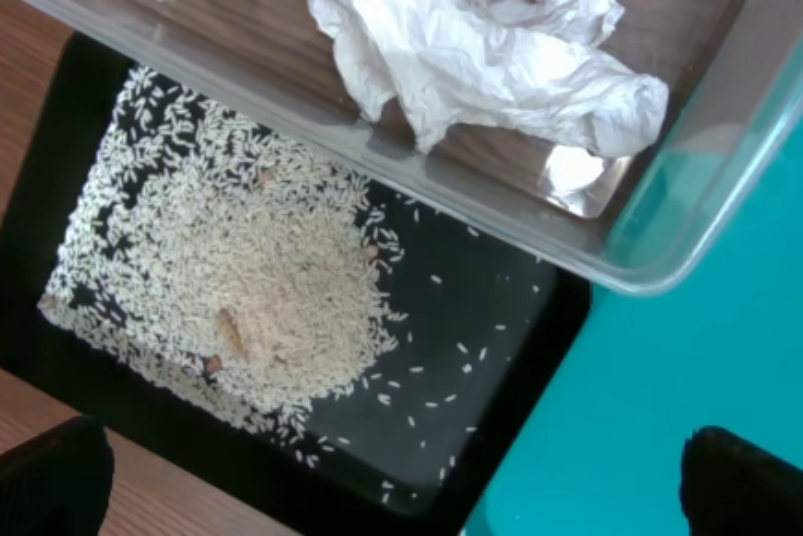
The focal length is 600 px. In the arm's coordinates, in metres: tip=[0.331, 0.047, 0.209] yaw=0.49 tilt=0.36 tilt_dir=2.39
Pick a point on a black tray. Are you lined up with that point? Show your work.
Black tray: at (395, 535)
Spot straight below the gripper: (450, 256)
Gap right in the image ≈ -0.028 m
Gap up in the image ≈ -0.152 m
Image right, in the arm's axes = (cos(yaw), sin(yaw)) = (cos(0.49), sin(0.49)) = (0.882, 0.471)
Image up, in the arm's axes = (-sin(yaw), cos(yaw)) = (-0.471, 0.882)
Move = gap right × image right + gap up × image up = -0.028 × (0.882, 0.471) + (-0.152) × (-0.471, 0.882) = (0.047, -0.147) m
Goal = tip + move = (0.331, 0.047) + (0.047, -0.147) = (0.378, -0.100) m
Distance to move = √(0.047² + (-0.147)²) = 0.154 m
Lined up (within 0.02 m)? 0.154 ≥ 0.02, so no
